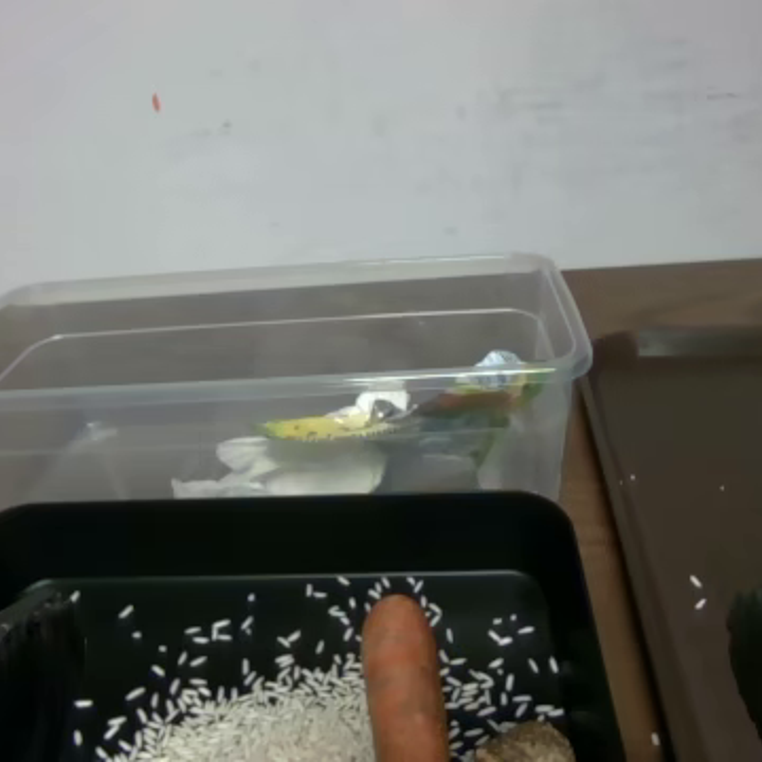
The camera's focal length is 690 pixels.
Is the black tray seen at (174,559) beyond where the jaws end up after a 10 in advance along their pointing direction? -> no
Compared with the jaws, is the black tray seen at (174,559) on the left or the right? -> Left!
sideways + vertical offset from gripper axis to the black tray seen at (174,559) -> 4.3 in left, then 5.7 in down
